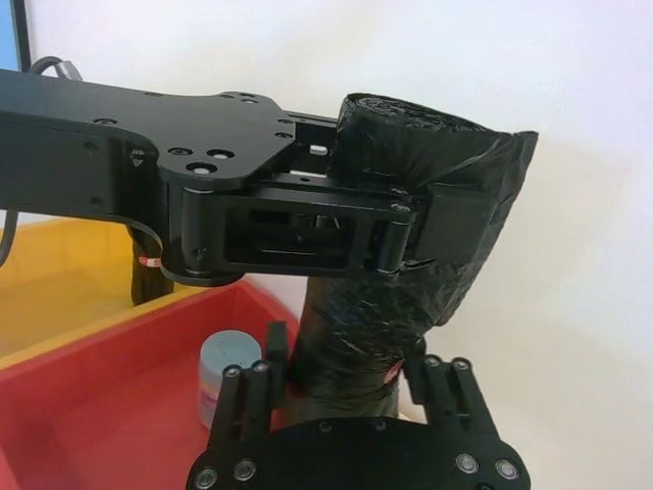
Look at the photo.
Seen from the camera, the spot at column 348, row 200 lies at a depth of ten centimetres.
Seen from the camera, the spot at column 524, row 36 lies at a depth of twenty-two centimetres.
Seen from the camera, the spot at column 328, row 340 lies at a depth of fourteen centimetres.
